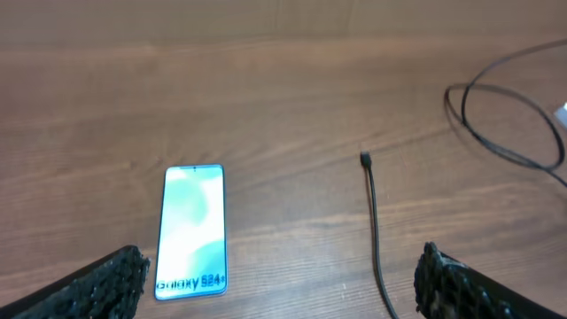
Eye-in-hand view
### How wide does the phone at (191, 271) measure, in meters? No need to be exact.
0.07 meters

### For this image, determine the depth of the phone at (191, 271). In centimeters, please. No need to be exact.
31 centimeters

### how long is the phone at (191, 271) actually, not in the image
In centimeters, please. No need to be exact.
16 centimeters

